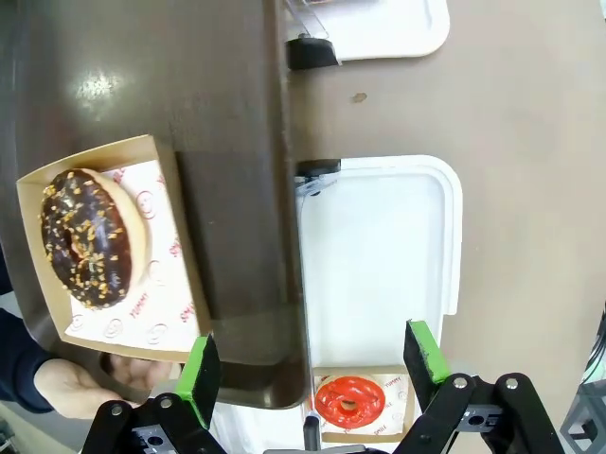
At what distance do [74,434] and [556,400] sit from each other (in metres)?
3.278

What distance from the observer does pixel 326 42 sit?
11.25 inches

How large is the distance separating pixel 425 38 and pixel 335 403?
0.442 meters

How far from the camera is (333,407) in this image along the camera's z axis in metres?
0.405

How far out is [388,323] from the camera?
401mm

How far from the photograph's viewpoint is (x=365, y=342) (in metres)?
0.413

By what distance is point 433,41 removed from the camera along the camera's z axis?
29.8 centimetres

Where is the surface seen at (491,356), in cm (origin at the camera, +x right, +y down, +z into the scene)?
(25.4, 16.6, 39.0)

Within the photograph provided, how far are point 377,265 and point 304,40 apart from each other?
25.3cm

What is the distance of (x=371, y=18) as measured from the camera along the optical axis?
1.034ft

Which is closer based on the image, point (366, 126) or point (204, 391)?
point (204, 391)

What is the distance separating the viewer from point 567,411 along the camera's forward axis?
385 millimetres

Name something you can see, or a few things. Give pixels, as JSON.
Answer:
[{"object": "tray", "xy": [218, 96]}, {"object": "donut", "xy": [86, 238]}]

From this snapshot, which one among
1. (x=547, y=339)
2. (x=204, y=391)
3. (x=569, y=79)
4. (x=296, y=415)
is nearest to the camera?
(x=204, y=391)

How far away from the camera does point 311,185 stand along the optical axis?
33.5 centimetres

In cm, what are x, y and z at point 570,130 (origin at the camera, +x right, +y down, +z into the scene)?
(32.0, -12.2, 30.7)

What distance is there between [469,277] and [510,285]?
0.059 metres

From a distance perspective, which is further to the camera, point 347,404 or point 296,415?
point 296,415
